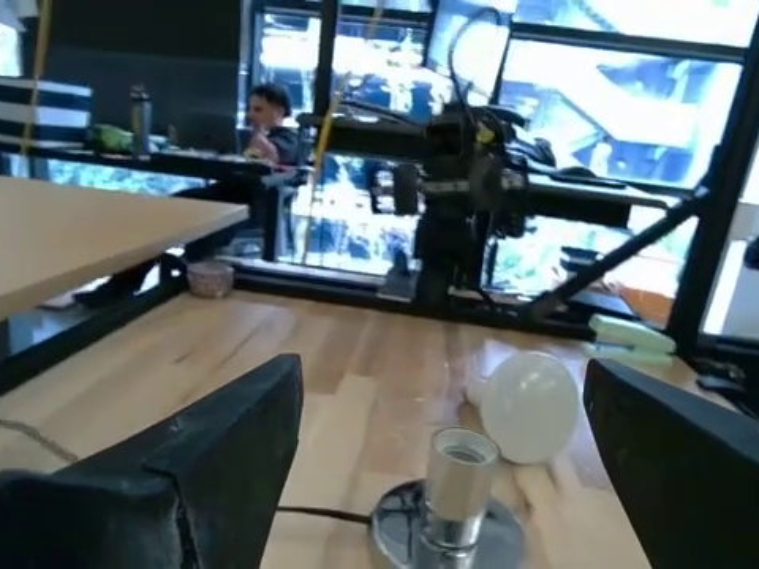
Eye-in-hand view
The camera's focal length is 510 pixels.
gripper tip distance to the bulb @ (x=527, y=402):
380 mm
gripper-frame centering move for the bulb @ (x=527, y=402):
right by 116 mm, down by 198 mm
